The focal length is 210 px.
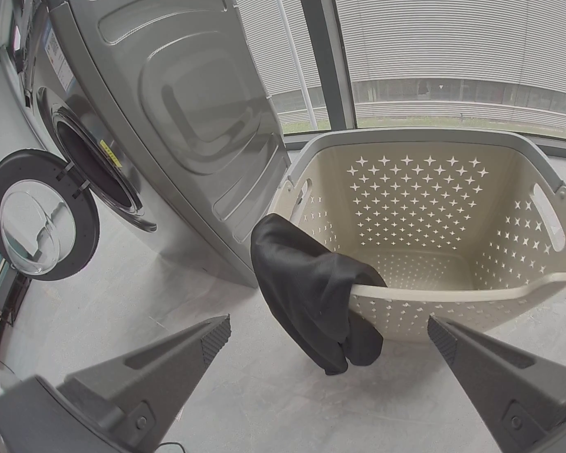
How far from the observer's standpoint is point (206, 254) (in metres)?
0.505

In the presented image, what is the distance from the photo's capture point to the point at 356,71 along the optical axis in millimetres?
676

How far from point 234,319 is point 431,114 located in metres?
1.041

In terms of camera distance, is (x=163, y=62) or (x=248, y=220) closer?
(x=163, y=62)

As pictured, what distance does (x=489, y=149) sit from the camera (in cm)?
22.0

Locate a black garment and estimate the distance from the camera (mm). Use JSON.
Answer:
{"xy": [308, 290], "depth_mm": 181}

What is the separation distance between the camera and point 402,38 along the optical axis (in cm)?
50.3

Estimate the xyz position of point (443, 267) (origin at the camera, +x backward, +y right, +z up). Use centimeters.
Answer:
(-42.5, 38.5, -11.0)

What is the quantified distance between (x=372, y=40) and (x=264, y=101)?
1.631 ft

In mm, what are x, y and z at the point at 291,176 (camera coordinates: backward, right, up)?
(-303, 11, 72)

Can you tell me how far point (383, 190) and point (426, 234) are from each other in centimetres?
16.9

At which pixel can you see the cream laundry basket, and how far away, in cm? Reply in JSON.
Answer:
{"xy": [464, 299], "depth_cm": 14.5}

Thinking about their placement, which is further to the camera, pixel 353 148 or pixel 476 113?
pixel 476 113

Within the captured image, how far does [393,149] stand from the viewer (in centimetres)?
30.5

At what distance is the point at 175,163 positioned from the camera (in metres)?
0.342

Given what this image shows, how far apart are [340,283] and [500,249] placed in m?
0.353

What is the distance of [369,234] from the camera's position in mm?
500

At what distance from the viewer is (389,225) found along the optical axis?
44.8 cm

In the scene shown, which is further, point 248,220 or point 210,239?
point 248,220
